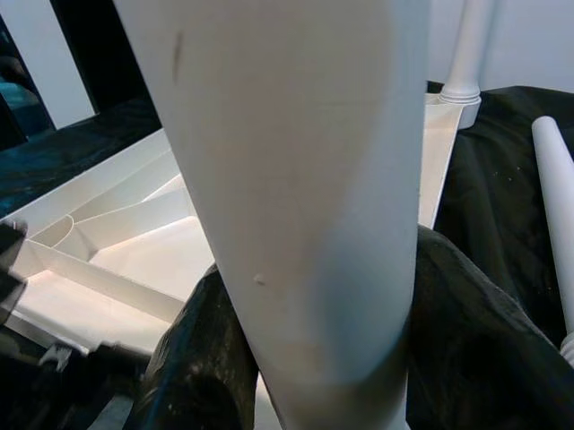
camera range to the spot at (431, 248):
6.7 centimetres.
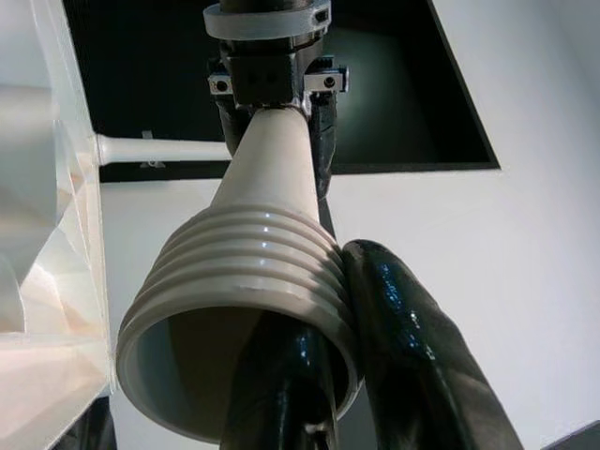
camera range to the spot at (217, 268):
6.7 centimetres.
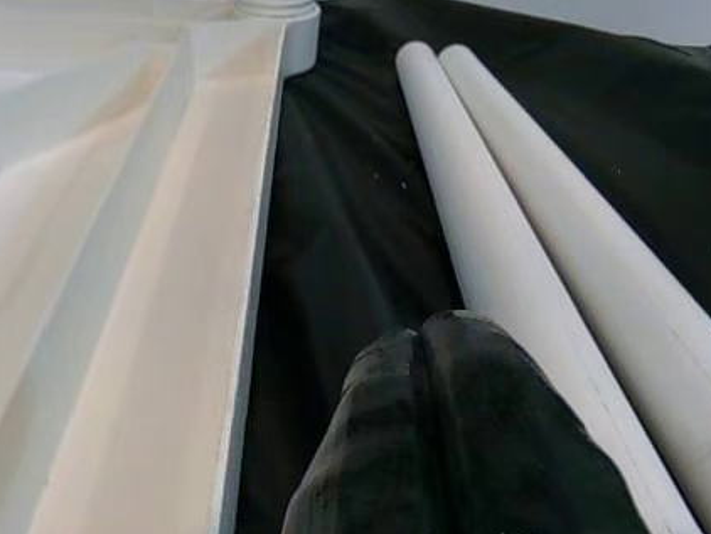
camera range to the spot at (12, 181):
28.1 centimetres.
